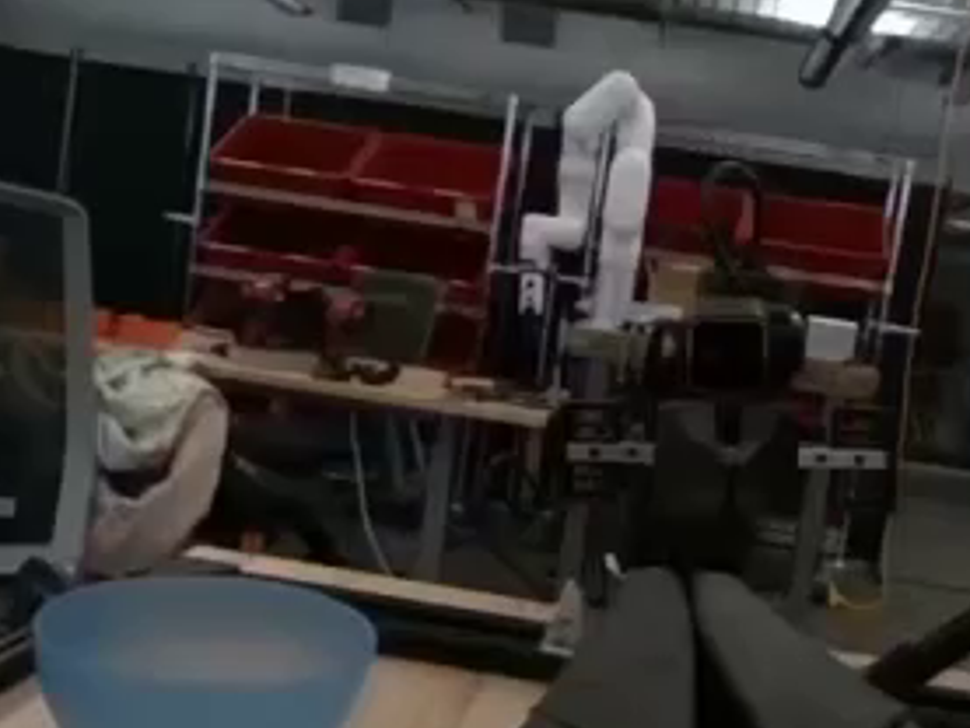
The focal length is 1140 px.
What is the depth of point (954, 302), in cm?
463.2
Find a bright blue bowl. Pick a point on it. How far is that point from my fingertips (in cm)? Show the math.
Where the fingertips would meet: at (716, 637), depth ≈ 11.0 cm
Bright blue bowl: at (208, 708), depth ≈ 53.2 cm
Ahead = object depth − fingertip depth = 53.2 − 11.0 = 42.2 cm
Right of the fingertips ≈ -20.0 cm
Down from the fingertips ≈ 10.8 cm
Distance = √(ahead² + right² + down²) = √(42.2² + (-20.0)² + 10.8²) = 47.9 cm
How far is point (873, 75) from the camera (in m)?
4.586
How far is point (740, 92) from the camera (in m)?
4.580
